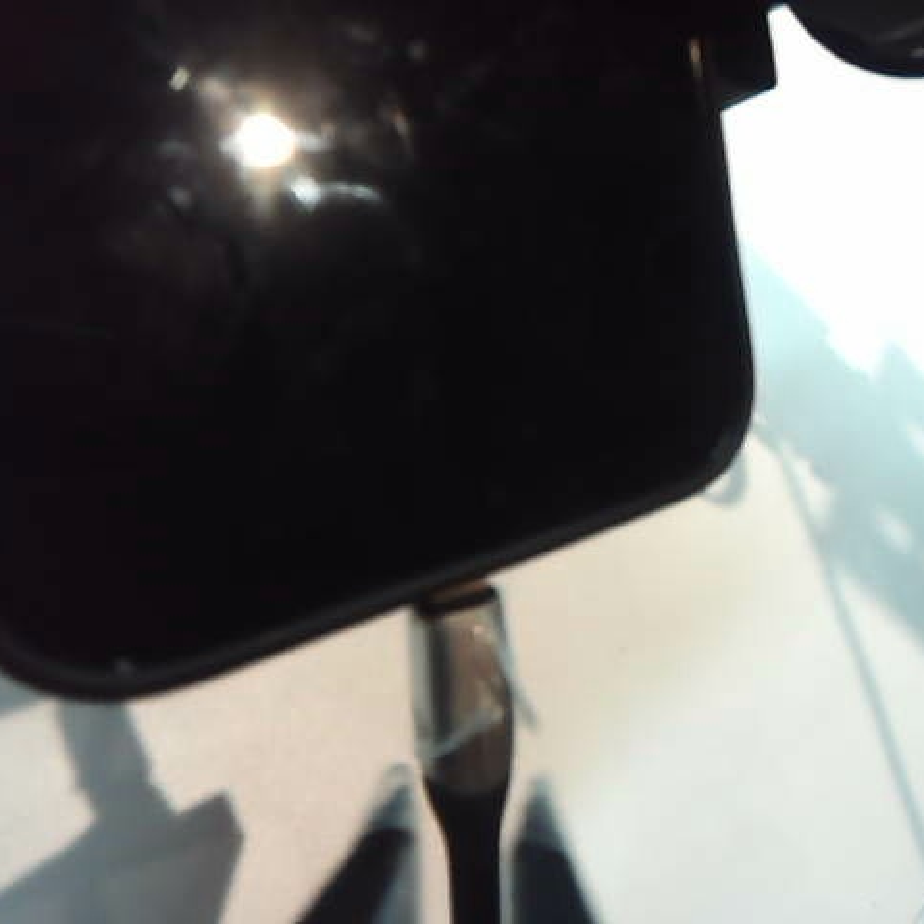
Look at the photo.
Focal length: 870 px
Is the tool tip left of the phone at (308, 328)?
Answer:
No
